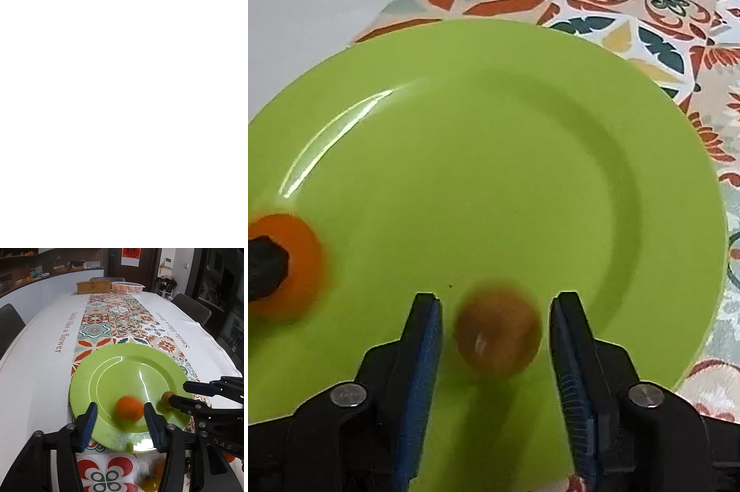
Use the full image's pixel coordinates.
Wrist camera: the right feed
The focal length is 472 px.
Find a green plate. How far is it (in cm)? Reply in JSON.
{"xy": [489, 143], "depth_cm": 21.1}
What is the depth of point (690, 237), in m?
0.162
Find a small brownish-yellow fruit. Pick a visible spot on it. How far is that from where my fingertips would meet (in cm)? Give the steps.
Where the fingertips would meet: pixel (500, 308), depth ≈ 12.9 cm
Small brownish-yellow fruit: pixel (497, 334), depth ≈ 13.7 cm
Forward = object depth - fingertip depth = 13.7 - 12.9 = 0.8 cm
Right of the fingertips ≈ -0.1 cm
Down from the fingertips ≈ 1.0 cm
Straight-line distance = sqrt(forward^2 + right^2 + down^2) = sqrt(0.8^2 + (-0.1)^2 + 1.0^2) = 1.3 cm
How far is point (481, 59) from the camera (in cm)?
23.1
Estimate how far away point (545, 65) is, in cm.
22.3
